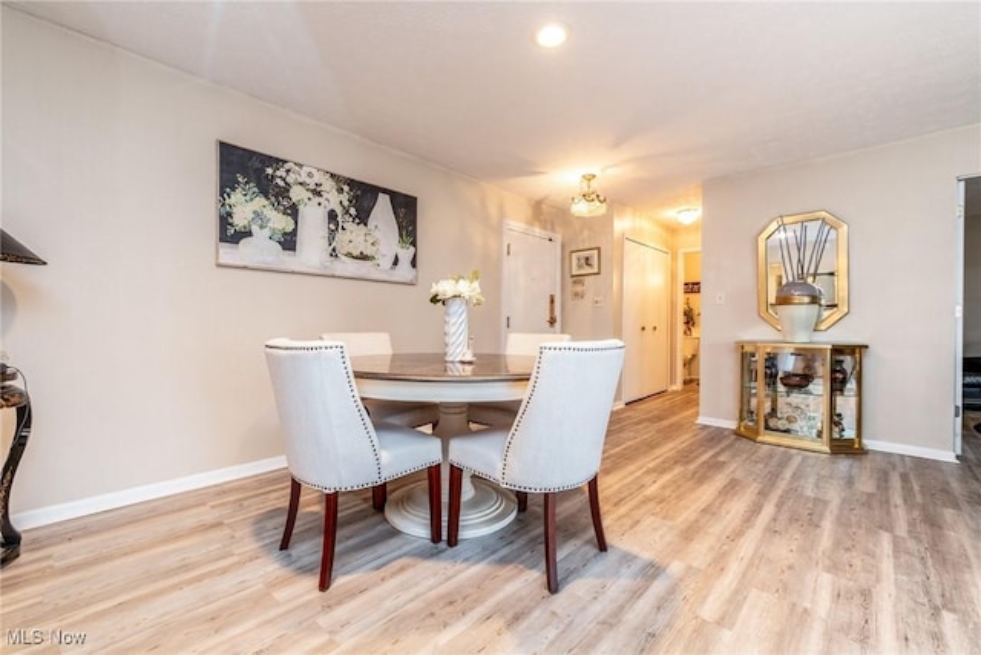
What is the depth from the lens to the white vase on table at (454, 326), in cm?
218.4
